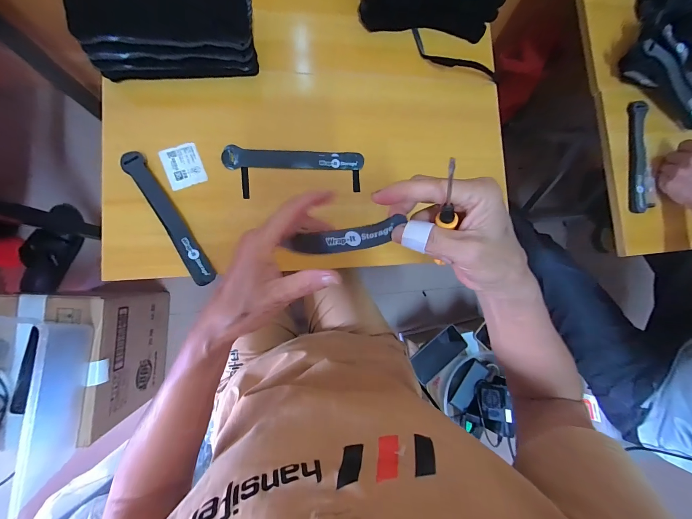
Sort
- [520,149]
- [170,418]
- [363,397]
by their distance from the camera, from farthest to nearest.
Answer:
[520,149], [363,397], [170,418]

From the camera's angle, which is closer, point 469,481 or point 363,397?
point 469,481

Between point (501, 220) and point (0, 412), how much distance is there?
34.01 inches

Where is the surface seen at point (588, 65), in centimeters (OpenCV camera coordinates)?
(44.7, -35.8, 53.4)

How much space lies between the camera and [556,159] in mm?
808

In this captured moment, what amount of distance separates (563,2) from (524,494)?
0.902m

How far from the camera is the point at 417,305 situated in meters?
0.981

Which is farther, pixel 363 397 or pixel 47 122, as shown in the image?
pixel 47 122

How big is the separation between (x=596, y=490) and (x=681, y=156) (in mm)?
596

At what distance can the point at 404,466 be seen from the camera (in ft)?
0.699

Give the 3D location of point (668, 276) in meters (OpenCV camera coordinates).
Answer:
(0.756, 0.041, 0.680)

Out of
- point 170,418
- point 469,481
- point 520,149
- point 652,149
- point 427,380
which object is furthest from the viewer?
point 520,149

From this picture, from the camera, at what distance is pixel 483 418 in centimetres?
69.5

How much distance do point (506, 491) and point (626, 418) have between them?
2.223 feet

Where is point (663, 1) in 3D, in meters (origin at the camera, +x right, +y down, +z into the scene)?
(0.522, -0.425, 0.478)

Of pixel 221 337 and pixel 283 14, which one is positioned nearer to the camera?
pixel 221 337

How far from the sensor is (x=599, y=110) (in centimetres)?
52.4

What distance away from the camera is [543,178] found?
0.856 meters

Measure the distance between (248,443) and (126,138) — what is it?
1.379 ft

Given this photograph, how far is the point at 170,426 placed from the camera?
0.250 metres

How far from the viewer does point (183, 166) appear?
16.00 inches

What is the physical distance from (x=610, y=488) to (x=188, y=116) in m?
0.612

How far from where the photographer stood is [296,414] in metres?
0.272
